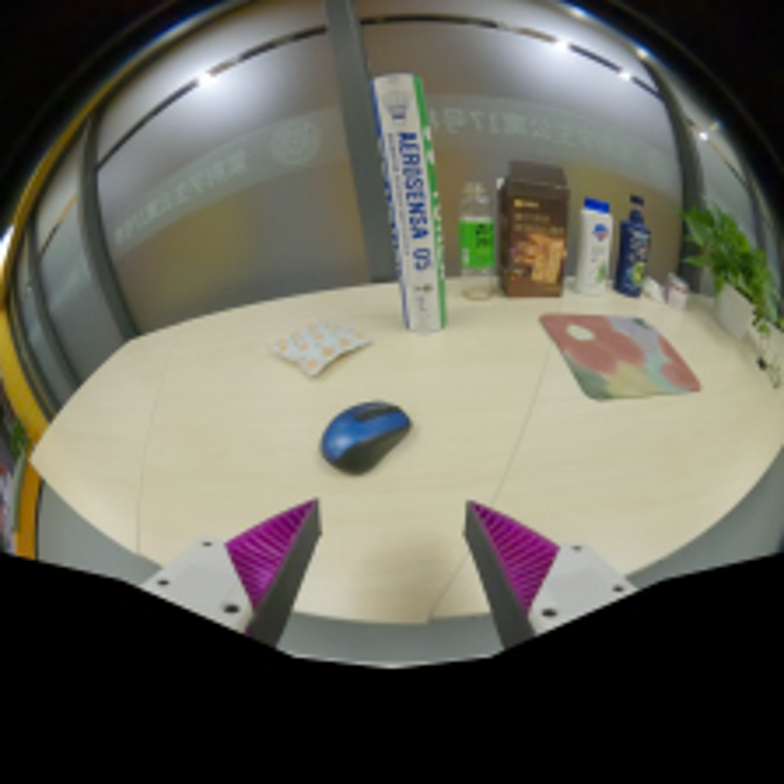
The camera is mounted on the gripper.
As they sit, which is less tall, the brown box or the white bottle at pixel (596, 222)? white bottle
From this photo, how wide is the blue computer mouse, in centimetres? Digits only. 5.5
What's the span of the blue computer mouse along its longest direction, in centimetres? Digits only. 7.7
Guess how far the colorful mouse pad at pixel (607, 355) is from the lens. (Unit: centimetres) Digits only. 35.4
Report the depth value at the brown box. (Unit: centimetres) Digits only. 38.3
